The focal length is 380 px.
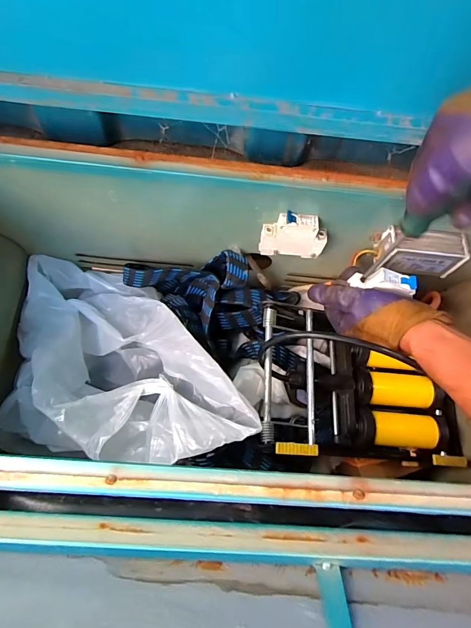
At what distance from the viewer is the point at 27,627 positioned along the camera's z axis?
215mm

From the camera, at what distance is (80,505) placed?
273 millimetres

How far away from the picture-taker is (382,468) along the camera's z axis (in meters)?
0.518

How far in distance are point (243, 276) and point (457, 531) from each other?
1.103ft

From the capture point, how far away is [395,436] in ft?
1.604

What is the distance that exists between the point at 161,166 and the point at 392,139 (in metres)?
0.218

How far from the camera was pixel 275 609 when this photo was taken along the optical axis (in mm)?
233

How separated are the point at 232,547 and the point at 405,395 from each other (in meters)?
0.352

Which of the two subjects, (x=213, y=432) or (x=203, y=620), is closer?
(x=203, y=620)

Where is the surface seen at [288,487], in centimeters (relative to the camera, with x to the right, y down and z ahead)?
(3.7, 12.0, 26.4)

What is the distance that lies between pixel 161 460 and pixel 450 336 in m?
0.312

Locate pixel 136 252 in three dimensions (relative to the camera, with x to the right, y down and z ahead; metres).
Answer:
(-0.140, -0.087, 0.534)

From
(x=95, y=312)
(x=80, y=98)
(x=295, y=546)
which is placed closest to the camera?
(x=295, y=546)

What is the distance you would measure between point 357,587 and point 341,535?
0.101 ft

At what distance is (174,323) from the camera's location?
1.595 ft

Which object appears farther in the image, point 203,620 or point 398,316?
point 398,316

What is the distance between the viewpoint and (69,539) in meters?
0.236

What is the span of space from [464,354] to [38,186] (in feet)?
1.520

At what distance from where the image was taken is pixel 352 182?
37.5 cm

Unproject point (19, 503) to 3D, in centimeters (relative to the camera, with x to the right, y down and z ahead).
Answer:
(-15.1, 13.2, 26.4)

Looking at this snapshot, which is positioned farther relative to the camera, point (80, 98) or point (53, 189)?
point (53, 189)

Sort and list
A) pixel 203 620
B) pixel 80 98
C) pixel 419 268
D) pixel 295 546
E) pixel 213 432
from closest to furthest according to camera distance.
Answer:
pixel 203 620, pixel 295 546, pixel 80 98, pixel 213 432, pixel 419 268

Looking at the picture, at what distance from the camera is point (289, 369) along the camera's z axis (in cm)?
52.8
